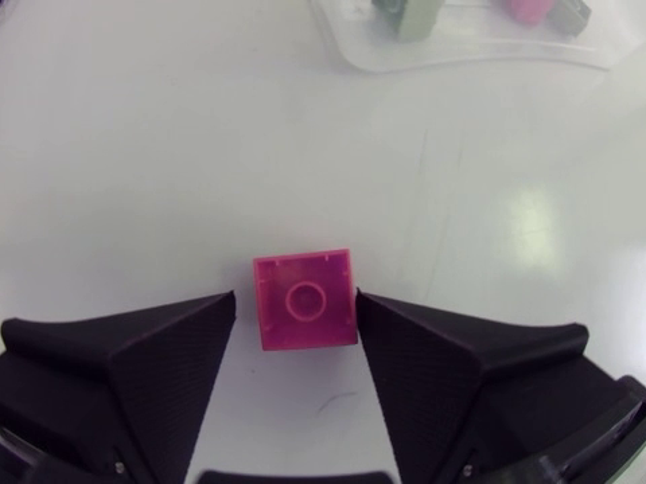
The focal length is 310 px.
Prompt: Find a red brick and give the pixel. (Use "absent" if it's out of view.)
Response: (306,299)

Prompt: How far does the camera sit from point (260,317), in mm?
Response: 96

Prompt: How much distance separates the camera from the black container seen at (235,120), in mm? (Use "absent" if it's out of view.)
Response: absent

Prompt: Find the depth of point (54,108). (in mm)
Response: 129

